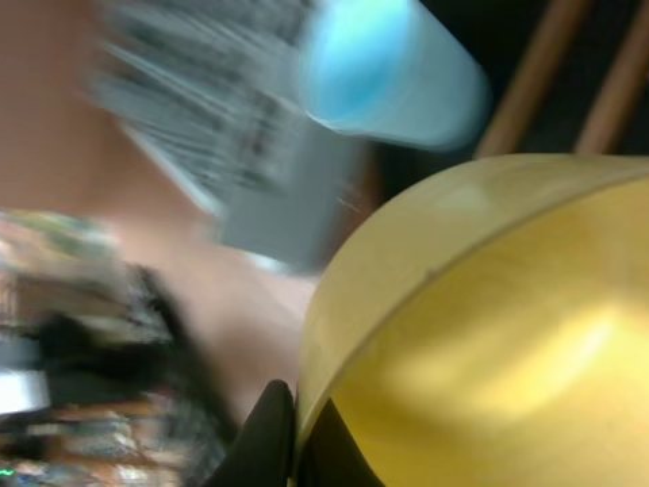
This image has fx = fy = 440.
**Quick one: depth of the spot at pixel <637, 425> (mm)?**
129 millimetres

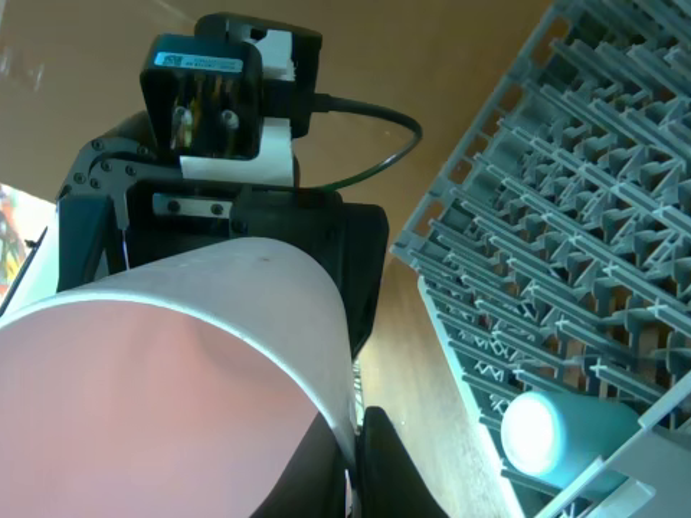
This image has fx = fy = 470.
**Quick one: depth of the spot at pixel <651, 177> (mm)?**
443 millimetres

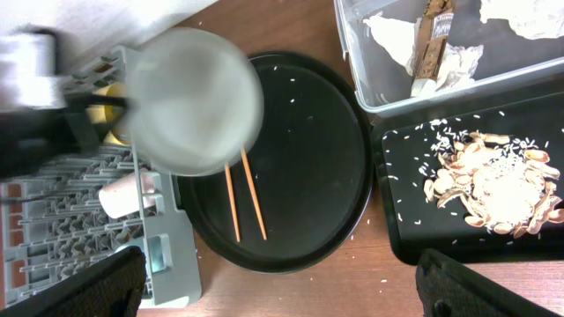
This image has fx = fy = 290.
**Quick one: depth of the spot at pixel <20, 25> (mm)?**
535 millimetres

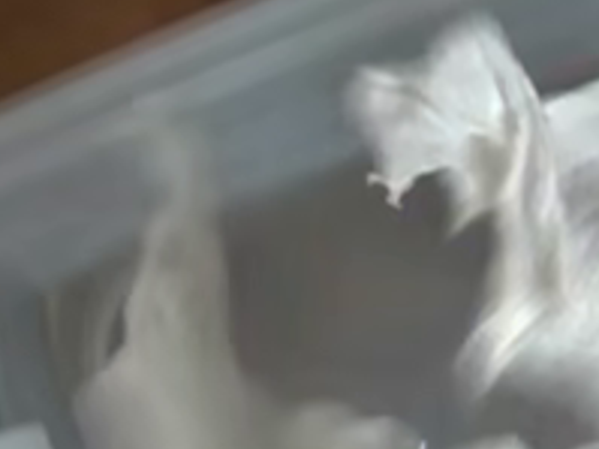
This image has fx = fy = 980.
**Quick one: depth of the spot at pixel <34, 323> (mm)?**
270 millimetres

